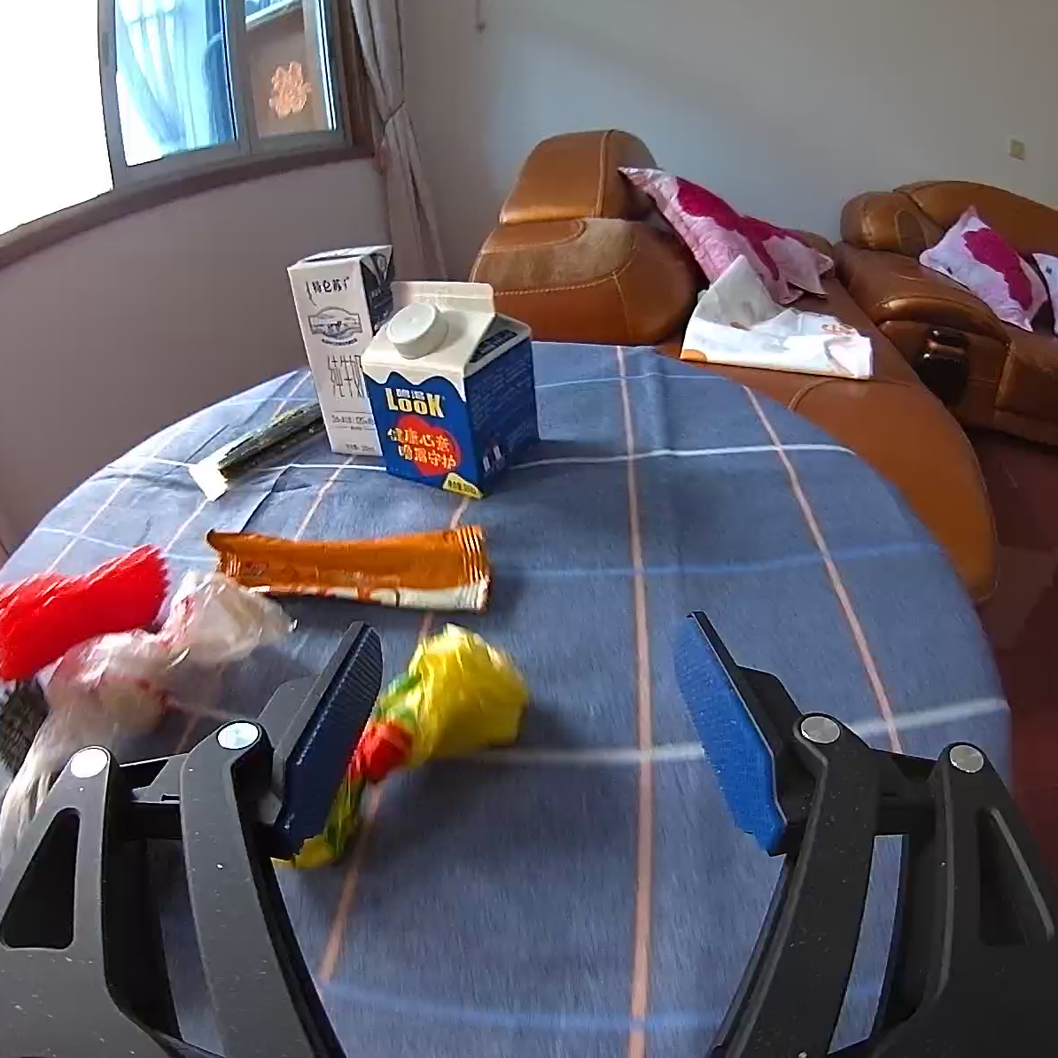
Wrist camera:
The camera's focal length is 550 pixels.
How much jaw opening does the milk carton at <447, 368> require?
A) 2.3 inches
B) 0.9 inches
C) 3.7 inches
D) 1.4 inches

C)

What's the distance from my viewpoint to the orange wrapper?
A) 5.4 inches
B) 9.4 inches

B)

